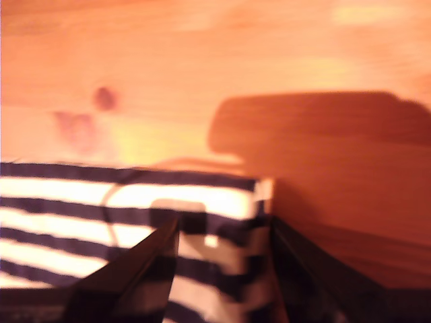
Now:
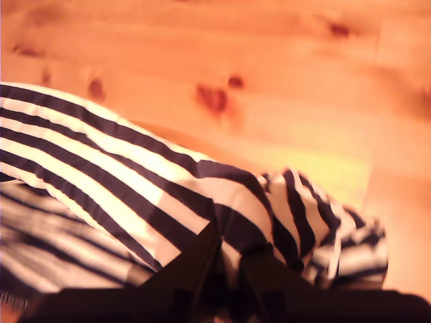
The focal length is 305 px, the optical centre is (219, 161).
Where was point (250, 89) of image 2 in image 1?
[125, 102]
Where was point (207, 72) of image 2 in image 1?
[64, 79]
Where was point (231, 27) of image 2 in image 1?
out of view
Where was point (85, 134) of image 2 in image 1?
out of view
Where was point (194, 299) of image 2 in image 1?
on the gripper
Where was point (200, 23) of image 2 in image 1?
out of view
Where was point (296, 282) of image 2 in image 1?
on the gripper
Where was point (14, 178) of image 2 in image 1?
out of view
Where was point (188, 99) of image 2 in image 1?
[44, 129]
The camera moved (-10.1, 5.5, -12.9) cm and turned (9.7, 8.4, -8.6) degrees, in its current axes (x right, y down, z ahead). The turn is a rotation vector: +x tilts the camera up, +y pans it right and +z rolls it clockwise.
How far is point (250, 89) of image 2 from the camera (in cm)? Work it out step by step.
Match in image 1: (125, 102)
Lens distortion: small
Without the rotation = (125, 102) rotated by (-9.7, -8.4, 8.6) degrees = (83, 135)
Parallax in x = 83 − 250 = -167 px
Pixels from centre = 83 − 219 = -136 px
Depth = (focal length × move right − pixels from centre × move ahead) ÷ parallax = (305 × (-10.1) − (-136) × (-12.9)) ÷ (-167) = (-3080.5 − 1754.4) ÷ (-167) = -4834.9 ÷ (-167) = 29.0 cm
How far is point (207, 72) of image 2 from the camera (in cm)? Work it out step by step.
Match in image 1: (64, 79)
Lens distortion: small
Without the rotation = (64, 79) rotated by (-9.7, -8.4, 8.6) degrees = (22, 101)
Parallax in x = 22 − 207 = -185 px
Pixels from centre = 22 − 219 = -197 px
Depth = (focal length × move right − pixels from centre × move ahead) ÷ parallax = (305 × (-10.1) − (-197) × (-12.9)) ÷ (-185) = (-3080.5 − 2541.3) ÷ (-185) = -5621.8 ÷ (-185) = 30.4 cm
